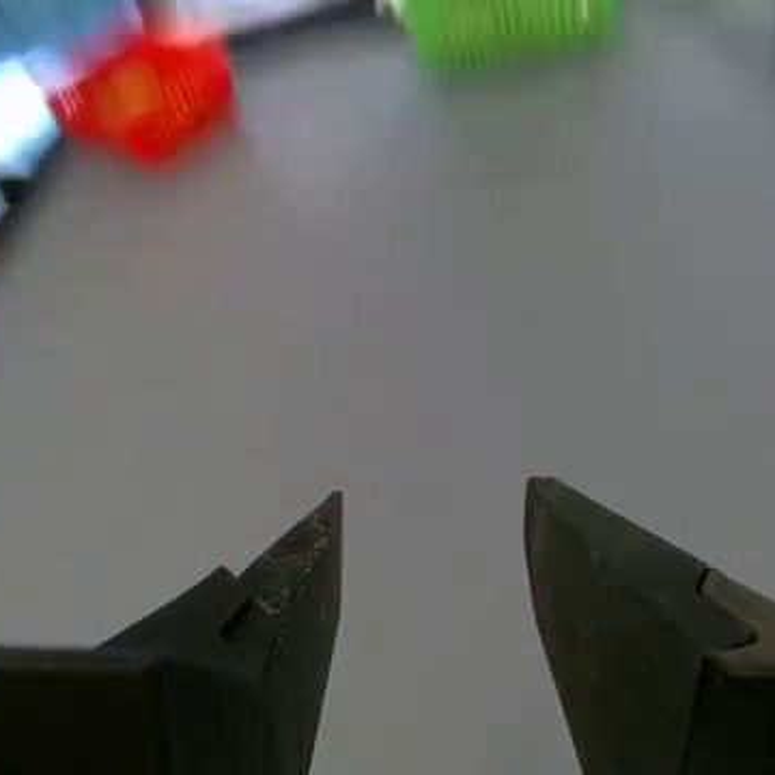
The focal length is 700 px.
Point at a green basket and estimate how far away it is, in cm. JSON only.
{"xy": [494, 41], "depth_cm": 48.0}
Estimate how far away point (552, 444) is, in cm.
28.3
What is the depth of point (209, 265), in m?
0.429
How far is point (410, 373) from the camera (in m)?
0.329
